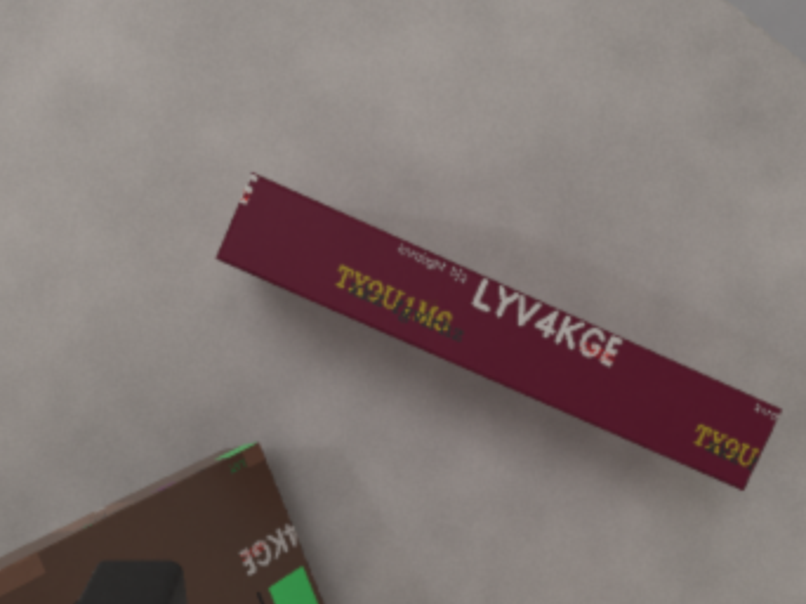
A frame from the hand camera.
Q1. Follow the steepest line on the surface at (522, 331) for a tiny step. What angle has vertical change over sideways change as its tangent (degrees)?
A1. 0°

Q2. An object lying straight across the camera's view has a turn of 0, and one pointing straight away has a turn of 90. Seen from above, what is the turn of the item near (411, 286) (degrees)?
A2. 24°

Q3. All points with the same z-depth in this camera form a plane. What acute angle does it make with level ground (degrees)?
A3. 2°

